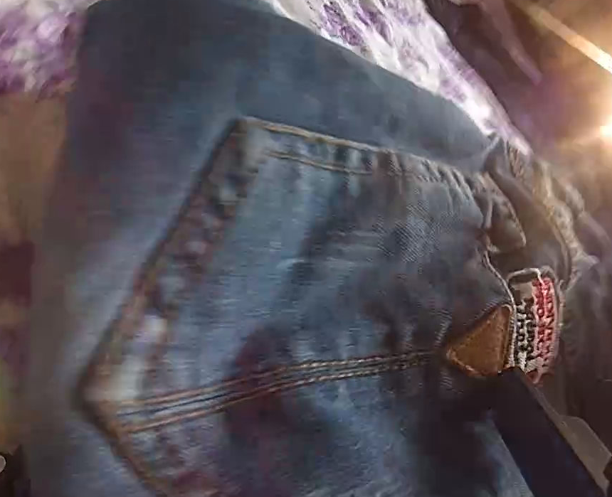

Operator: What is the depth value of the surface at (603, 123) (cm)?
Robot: 70.5 cm
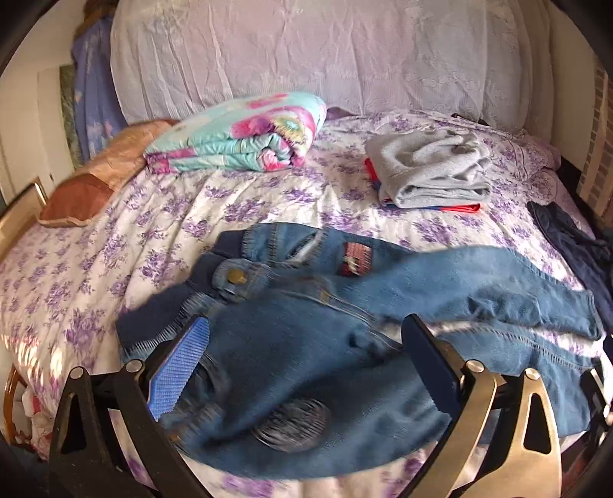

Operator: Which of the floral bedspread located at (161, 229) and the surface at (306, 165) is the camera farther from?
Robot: the surface at (306, 165)
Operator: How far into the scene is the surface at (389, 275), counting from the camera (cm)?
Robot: 19.5 cm
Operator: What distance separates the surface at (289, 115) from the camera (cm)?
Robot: 47.6 cm
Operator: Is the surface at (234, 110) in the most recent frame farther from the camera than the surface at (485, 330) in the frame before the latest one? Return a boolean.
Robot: true
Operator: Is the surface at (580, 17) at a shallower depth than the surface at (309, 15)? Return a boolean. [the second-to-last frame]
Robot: false
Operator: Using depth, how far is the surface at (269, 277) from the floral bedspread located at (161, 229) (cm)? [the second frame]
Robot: 24.5 cm
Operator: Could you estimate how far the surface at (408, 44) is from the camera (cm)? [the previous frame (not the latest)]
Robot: 36.7 cm
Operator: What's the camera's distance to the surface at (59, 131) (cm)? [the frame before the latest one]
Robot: 11.4 cm
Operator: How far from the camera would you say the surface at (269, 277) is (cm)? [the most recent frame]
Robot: 21.2 cm
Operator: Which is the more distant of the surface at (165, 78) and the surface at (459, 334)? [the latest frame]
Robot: the surface at (165, 78)
